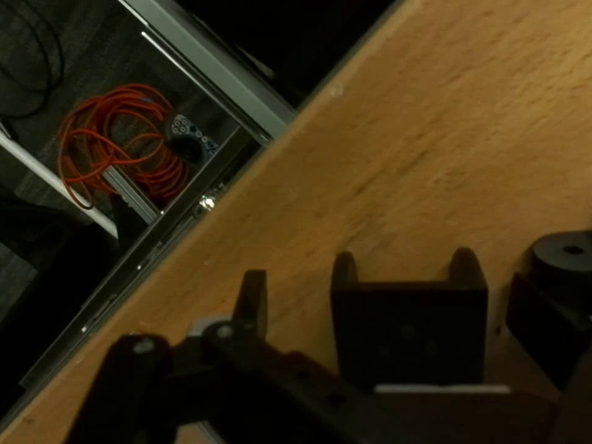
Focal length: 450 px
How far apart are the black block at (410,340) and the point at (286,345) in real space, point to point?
0.073 m
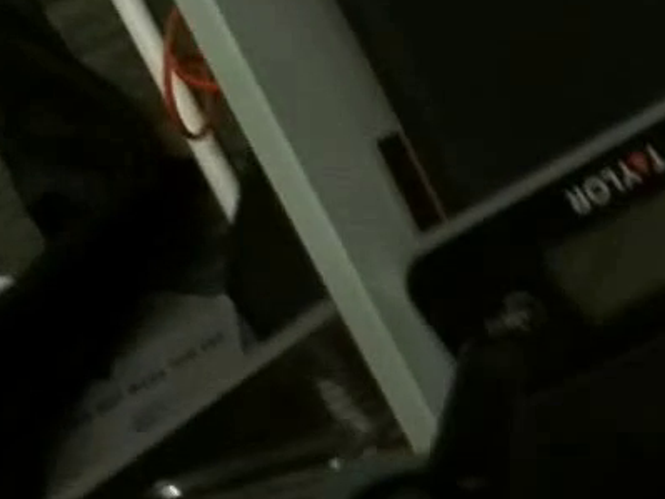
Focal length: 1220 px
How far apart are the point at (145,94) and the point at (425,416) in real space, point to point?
1.291 m
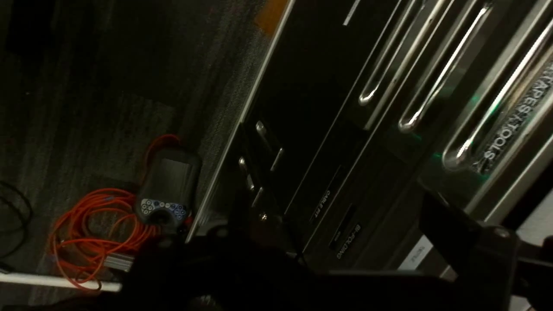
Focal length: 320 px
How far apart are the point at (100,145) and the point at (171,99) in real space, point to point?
0.269 m
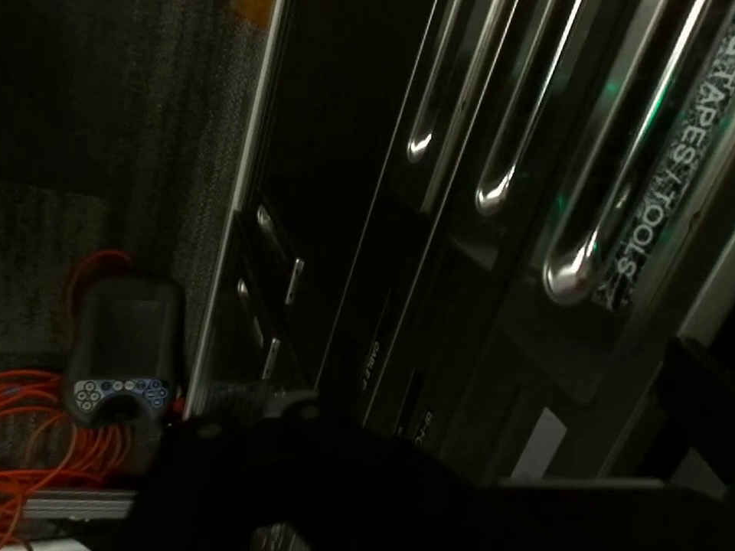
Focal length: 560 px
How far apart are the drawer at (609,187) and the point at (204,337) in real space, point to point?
0.840 m
